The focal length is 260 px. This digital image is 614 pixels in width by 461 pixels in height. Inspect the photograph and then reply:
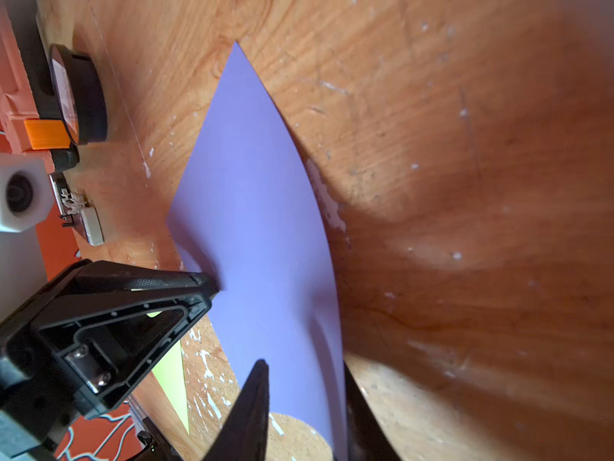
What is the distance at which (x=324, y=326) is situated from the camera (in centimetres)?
11.2

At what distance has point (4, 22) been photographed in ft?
0.981

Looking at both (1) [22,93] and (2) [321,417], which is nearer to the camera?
(2) [321,417]

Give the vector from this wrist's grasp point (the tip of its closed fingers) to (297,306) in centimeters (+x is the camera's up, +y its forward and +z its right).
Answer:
(1.6, 2.4, -0.2)

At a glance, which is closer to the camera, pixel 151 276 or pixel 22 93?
pixel 151 276

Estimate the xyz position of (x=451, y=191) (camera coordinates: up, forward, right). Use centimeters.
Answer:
(1.0, 7.0, 3.8)

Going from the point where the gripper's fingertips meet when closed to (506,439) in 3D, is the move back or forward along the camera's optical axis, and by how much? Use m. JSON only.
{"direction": "back", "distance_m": 0.019}

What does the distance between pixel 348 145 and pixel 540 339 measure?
0.070 metres

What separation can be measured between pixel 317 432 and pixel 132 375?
10.5 centimetres

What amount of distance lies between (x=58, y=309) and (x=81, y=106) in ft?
0.616

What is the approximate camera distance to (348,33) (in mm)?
77

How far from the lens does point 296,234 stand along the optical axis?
0.109m

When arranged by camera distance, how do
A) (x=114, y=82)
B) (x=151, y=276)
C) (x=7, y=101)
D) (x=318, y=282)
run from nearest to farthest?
(x=318, y=282) < (x=151, y=276) < (x=114, y=82) < (x=7, y=101)

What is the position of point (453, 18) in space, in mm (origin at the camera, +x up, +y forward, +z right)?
(47, 61, 34)

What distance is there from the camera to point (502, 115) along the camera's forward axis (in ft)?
0.196

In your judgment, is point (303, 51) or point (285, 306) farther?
point (285, 306)

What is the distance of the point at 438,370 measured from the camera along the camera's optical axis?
0.279 ft

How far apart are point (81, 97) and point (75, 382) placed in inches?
8.73

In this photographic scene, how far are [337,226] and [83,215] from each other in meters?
0.434

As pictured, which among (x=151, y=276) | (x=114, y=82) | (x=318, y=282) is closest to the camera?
(x=318, y=282)

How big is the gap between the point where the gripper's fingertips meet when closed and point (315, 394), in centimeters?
4.2

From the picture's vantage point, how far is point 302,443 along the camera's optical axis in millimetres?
148

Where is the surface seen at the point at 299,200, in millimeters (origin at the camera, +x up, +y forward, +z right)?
(11, 104, -3)

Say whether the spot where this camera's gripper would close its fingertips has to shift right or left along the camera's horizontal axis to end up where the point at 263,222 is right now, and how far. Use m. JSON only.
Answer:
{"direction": "left", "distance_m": 0.018}

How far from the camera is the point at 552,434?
69 mm

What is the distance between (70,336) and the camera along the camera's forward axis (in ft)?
0.426

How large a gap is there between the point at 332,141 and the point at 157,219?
0.185 metres
